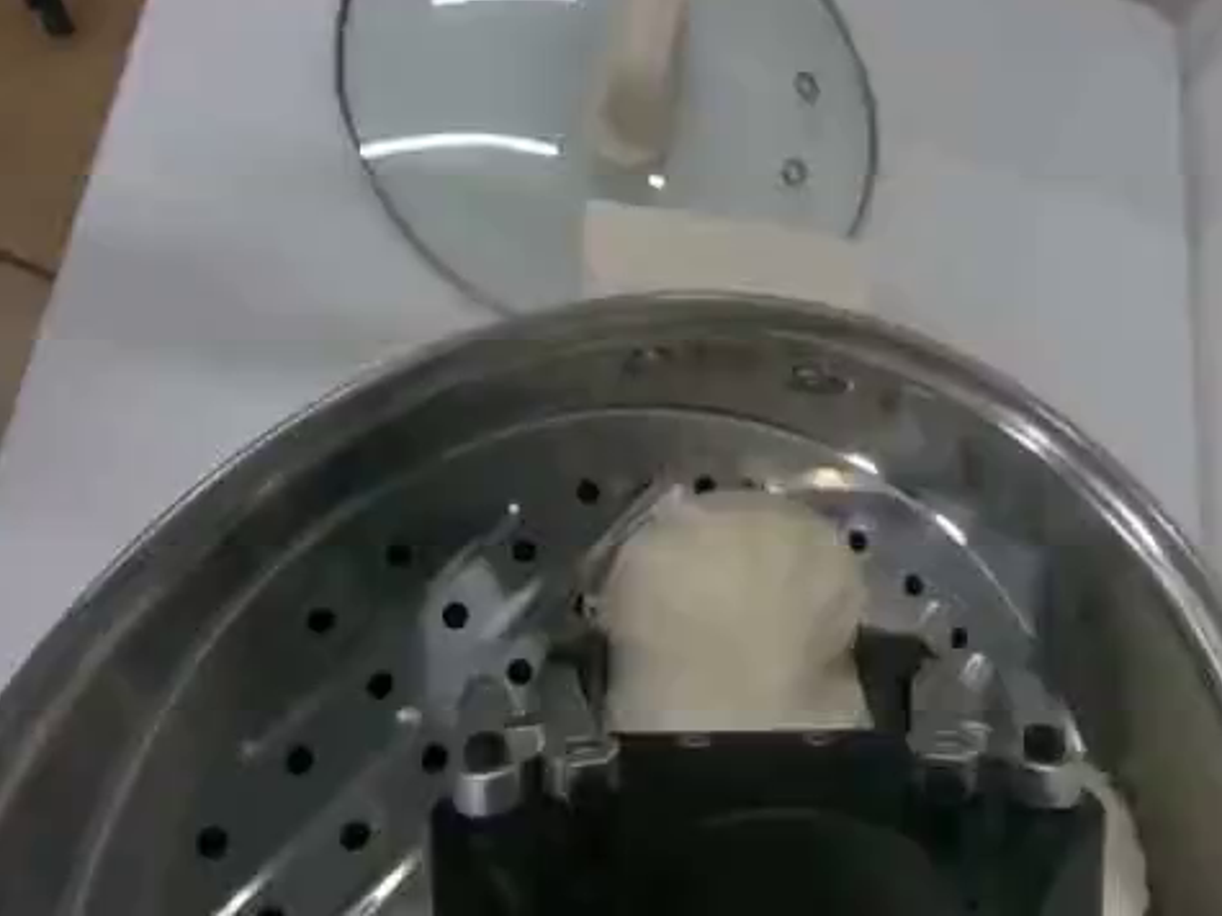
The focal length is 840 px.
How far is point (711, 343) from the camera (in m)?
0.182
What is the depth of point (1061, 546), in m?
0.226
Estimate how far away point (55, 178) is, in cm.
102.9
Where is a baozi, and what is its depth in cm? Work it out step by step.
Position in the image: (726, 613)
Edge pixels: (598, 611), (863, 611)
Size in pixels = 863 - 598 = 265 px
Actual size ≈ 6.4 cm
Distance = focal length * actual size / size in pixels = 840 * 6.4 / 265 = 20.3 cm
